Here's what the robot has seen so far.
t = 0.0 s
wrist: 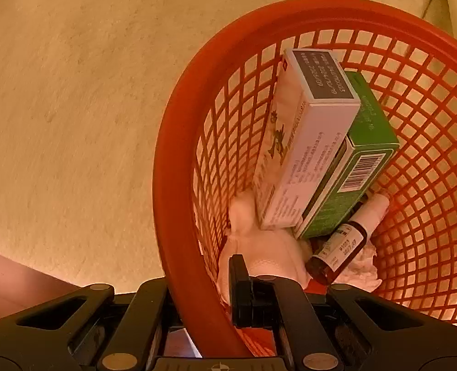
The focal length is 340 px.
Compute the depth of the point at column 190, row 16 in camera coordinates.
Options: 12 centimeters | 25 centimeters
25 centimeters

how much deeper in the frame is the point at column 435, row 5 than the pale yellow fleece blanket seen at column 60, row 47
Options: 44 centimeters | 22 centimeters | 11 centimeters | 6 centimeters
11 centimeters

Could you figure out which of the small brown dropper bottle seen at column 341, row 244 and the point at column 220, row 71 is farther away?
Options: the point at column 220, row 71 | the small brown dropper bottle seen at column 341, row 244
the small brown dropper bottle seen at column 341, row 244

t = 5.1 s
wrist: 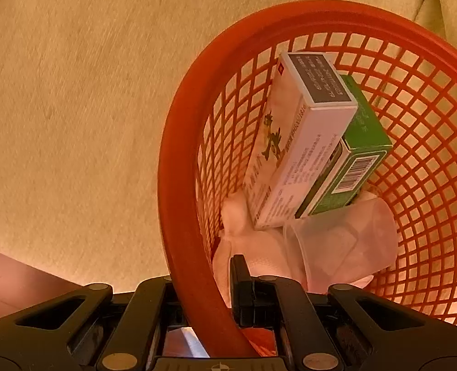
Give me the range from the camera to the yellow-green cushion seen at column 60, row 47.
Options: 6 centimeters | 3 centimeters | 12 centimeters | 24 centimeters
24 centimeters

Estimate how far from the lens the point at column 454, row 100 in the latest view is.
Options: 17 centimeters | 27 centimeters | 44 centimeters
17 centimeters

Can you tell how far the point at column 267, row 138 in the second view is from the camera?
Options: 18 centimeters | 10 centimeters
18 centimeters

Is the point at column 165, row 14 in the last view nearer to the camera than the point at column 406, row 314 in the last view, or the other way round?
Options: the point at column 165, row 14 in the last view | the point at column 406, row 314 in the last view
the point at column 406, row 314 in the last view

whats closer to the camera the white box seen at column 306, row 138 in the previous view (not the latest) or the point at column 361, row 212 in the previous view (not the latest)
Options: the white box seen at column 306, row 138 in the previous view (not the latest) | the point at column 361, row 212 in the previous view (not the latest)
the white box seen at column 306, row 138 in the previous view (not the latest)

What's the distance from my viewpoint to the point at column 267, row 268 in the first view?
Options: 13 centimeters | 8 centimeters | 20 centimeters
20 centimeters

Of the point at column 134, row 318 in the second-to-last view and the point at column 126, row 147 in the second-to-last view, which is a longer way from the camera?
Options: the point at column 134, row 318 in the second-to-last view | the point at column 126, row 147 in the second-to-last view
the point at column 126, row 147 in the second-to-last view

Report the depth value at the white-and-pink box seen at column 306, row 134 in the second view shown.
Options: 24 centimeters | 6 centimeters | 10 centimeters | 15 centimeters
15 centimeters

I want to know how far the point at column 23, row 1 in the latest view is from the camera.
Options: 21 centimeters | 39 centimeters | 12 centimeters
21 centimeters

